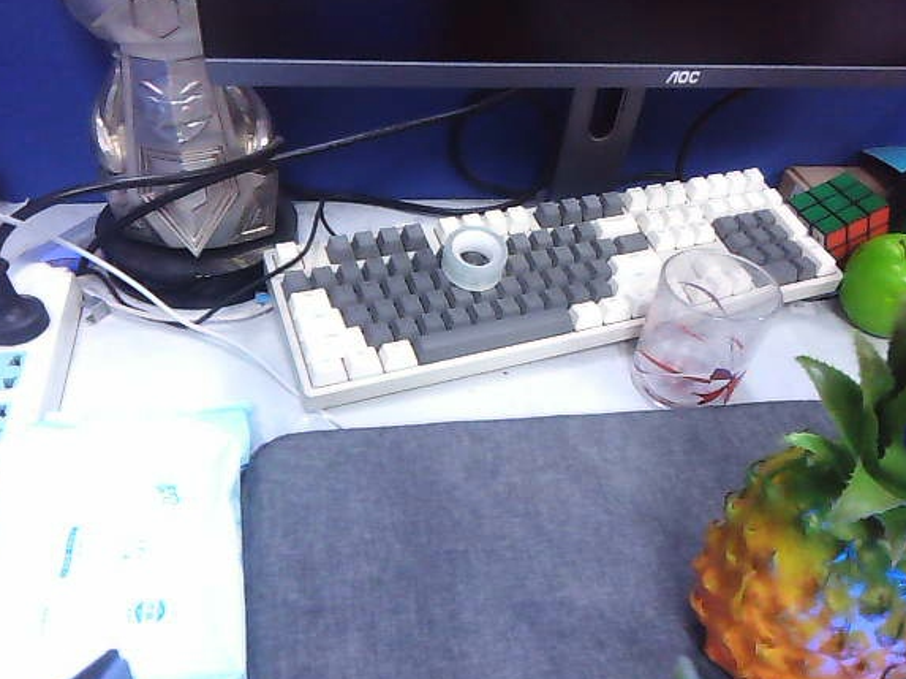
Prompt: As a diptych made by cutting this image in two, which panel shows the monitor seen at (590,41), right or left?
Response: right

Prompt: Going to the pineapple seen at (826,595) and then back again, does the gripper move leftward first, in the camera's view?
Response: no

Prompt: If someone denied that the pineapple seen at (826,595) is farther from the camera than the monitor seen at (590,41), would they be wrong or right?
Response: right

Prompt: After turning this image a quarter turn counterclockwise, is the monitor seen at (590,41) below or above the pineapple seen at (826,595)?
Response: below

